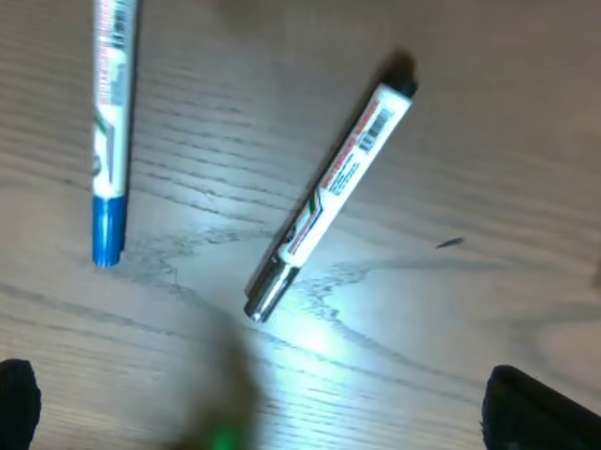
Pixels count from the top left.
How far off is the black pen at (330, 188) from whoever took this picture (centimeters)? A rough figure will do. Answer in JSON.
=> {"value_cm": 22}
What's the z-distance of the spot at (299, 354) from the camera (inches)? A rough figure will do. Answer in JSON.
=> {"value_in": 11}
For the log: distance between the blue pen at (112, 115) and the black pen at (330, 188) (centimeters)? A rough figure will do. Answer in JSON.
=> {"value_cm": 10}
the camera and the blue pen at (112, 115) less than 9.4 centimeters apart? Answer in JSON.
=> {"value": false}
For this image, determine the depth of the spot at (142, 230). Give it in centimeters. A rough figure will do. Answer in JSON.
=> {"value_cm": 24}
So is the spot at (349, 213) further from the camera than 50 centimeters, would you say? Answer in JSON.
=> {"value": false}
